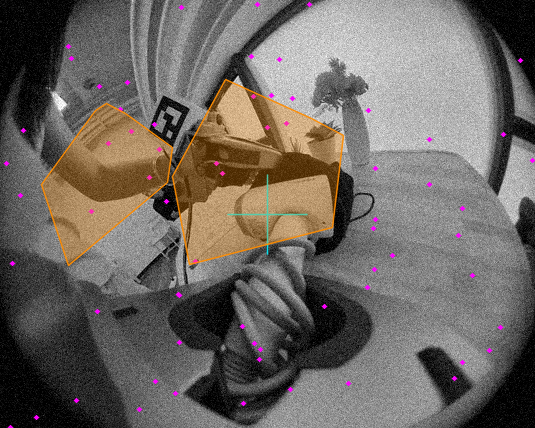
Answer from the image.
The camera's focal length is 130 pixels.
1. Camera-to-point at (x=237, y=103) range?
115.7 cm.
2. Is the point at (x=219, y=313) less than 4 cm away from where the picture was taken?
No.
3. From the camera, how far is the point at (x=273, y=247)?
8.8 cm.
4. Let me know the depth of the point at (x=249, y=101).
95.8 cm.
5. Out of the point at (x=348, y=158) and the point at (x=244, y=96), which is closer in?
The point at (x=348, y=158).
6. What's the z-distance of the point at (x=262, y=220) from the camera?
12.7 cm.
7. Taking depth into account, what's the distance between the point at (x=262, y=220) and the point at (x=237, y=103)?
166.9 cm.
